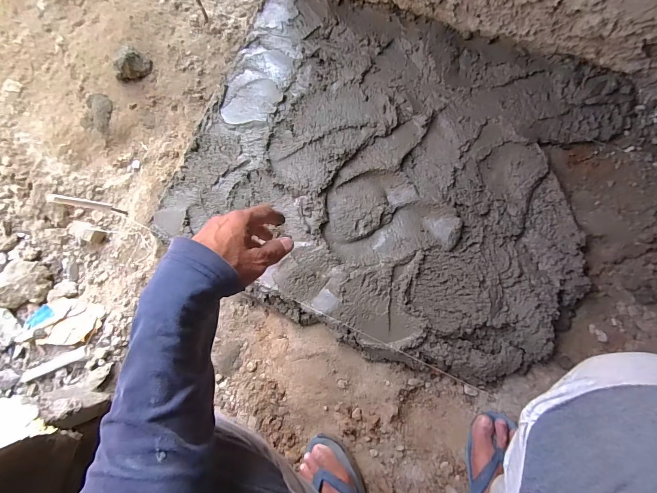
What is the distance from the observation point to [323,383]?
2.162ft

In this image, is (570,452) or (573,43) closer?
(570,452)

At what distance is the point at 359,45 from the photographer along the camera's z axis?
706mm

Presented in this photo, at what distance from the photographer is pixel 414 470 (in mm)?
607

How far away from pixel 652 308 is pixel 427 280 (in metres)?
0.41

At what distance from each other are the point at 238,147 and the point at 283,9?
12.80 inches

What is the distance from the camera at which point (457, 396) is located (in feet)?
2.08

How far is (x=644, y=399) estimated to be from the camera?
0.775 ft

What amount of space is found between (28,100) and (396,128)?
957mm

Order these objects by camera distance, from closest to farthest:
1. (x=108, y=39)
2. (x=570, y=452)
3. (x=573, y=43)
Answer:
(x=570, y=452) → (x=573, y=43) → (x=108, y=39)

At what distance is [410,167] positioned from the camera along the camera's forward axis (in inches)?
26.07

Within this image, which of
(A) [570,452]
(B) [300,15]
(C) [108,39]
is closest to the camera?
(A) [570,452]

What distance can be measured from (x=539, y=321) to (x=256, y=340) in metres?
0.54

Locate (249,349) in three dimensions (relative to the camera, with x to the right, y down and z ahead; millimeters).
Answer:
(-166, 215, 710)

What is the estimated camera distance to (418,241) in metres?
0.63

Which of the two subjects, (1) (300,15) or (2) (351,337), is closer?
(2) (351,337)

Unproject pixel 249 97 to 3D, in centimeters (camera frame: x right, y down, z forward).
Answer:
(-17.0, -31.9, 72.6)

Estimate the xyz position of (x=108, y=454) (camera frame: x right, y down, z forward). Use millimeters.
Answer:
(-165, 156, 254)

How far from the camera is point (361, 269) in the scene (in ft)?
2.10

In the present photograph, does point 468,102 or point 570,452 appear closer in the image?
point 570,452

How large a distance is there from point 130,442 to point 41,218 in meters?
0.81

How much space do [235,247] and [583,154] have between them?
2.219 feet

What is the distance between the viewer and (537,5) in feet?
1.85
